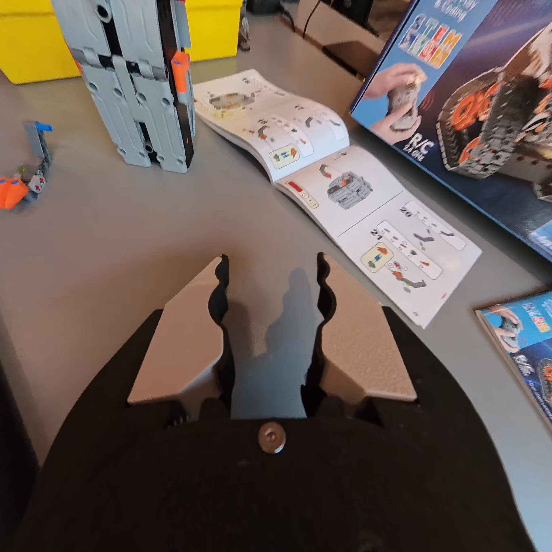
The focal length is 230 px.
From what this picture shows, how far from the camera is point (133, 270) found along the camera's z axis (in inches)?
6.61

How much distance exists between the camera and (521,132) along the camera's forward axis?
197 millimetres

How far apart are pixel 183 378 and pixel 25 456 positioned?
0.12 metres

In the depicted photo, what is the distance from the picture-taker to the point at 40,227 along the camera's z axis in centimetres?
17.1

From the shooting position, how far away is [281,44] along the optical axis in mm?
378

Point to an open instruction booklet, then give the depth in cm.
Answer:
(343, 194), 22.9 cm

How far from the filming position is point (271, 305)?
173 mm

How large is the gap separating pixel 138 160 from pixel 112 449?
228mm

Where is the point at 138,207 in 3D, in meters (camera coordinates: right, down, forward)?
(-0.115, -0.057, 0.193)

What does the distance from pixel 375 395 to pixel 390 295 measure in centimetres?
14.8

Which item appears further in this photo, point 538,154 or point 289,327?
point 538,154

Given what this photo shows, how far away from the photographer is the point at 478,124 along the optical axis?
21.1 centimetres

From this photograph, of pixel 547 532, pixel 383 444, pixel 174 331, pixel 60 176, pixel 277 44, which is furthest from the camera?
pixel 277 44

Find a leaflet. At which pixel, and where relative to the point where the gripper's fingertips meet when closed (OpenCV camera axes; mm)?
(522, 343), offset (202, 68, 35)

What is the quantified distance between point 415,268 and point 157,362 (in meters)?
0.22

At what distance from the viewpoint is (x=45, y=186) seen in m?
0.19

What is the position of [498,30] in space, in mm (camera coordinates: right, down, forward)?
(180, -198, 187)

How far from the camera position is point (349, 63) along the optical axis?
387 mm

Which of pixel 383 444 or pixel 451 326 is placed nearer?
pixel 383 444
